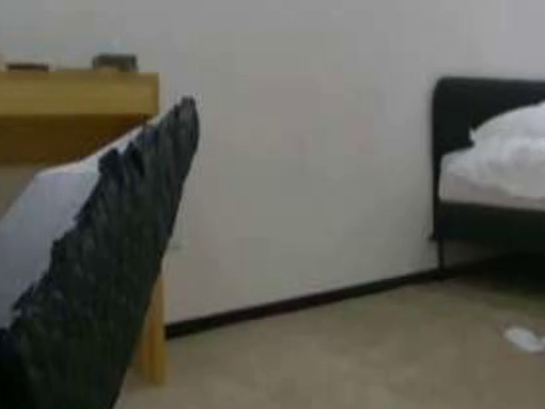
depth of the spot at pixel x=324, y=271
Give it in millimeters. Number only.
2931
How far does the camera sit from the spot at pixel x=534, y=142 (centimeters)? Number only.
273.7
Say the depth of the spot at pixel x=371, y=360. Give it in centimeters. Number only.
221.3
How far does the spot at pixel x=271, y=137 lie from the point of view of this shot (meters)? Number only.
2.812
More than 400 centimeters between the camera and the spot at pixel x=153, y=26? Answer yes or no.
No
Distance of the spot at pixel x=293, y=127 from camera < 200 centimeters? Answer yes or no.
No
